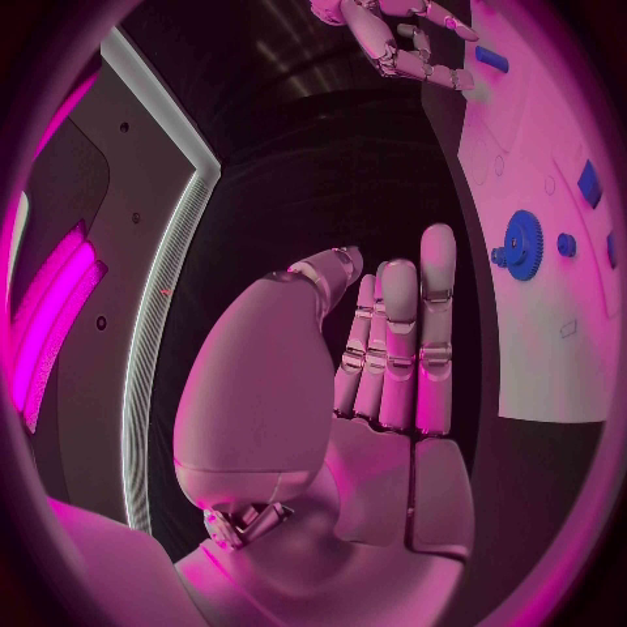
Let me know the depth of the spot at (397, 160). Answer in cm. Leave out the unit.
79.1
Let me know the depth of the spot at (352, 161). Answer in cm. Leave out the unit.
87.8
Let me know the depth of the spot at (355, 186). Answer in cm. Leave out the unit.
83.3
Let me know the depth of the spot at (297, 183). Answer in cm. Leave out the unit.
96.6
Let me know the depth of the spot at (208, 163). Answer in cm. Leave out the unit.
127.9
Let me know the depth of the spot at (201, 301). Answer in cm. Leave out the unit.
102.2
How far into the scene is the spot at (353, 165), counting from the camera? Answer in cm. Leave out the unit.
86.8
